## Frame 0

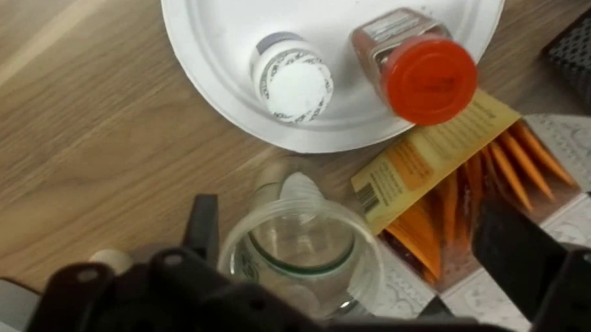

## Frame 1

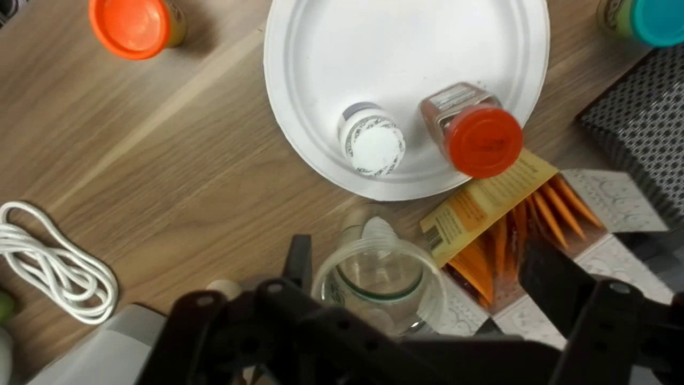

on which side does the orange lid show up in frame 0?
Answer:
right
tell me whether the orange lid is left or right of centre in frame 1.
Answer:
right
